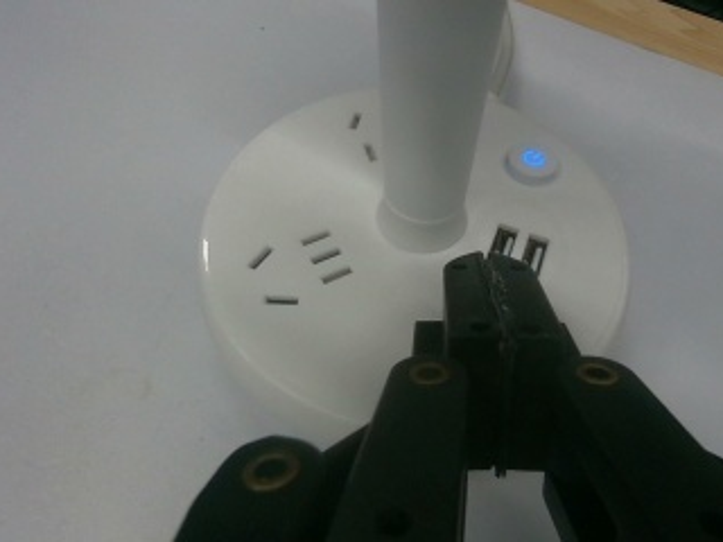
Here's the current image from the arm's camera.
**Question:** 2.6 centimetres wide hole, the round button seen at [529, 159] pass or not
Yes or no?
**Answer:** Yes

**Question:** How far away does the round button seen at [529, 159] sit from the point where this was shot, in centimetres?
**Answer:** Approx. 14.7 centimetres

